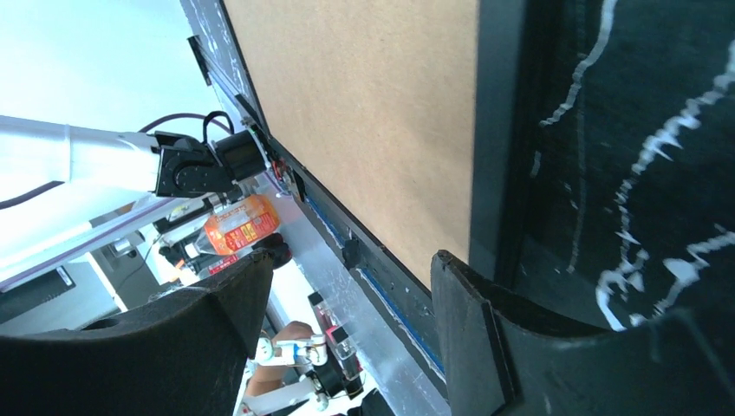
[request] how far ahead of the gripper tips is the brown board located at (360, 65) along its axis
[reply] 8.7 centimeters
[request] How much lateral travel brings the tool tip in line with the brown board located at (360, 65)?
[reply] 0.6 centimeters to the right
